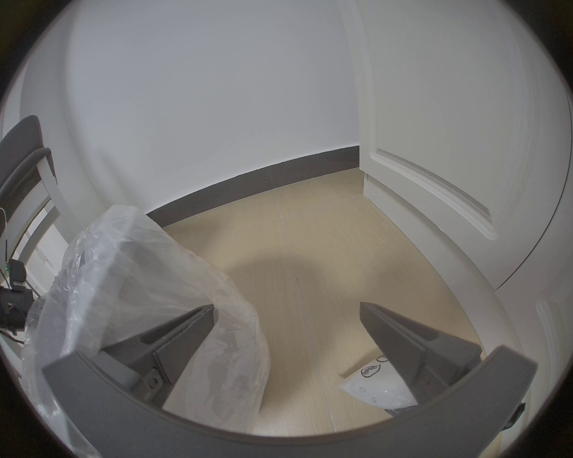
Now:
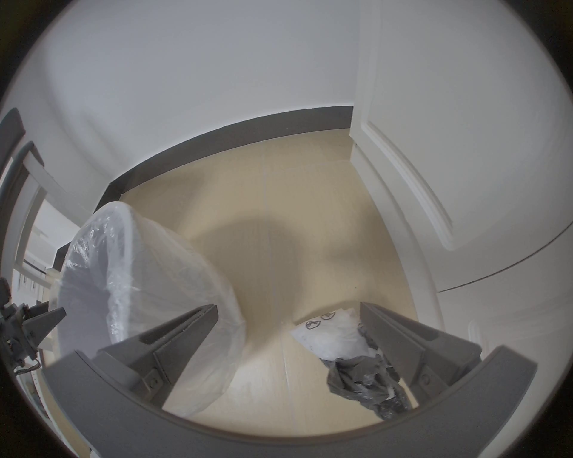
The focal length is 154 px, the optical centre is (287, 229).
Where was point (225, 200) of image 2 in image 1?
[242, 244]
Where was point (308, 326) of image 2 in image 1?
[365, 374]
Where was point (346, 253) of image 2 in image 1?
[386, 283]
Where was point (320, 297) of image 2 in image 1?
[368, 338]
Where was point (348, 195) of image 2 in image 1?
[371, 225]
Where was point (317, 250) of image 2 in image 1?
[353, 285]
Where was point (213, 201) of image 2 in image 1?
[229, 246]
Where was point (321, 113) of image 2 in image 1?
[327, 157]
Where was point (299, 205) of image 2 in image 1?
[323, 242]
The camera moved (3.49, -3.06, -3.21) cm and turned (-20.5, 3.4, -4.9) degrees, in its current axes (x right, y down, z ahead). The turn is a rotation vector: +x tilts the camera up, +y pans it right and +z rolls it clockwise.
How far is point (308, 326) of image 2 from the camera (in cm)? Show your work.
In image 1: (365, 374)
Lens distortion: too large to triangulate
Depth by eye ~ 21.0 cm
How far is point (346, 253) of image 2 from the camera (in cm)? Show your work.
In image 1: (386, 283)
Lens distortion: too large to triangulate
Depth by eye ~ 30.1 cm
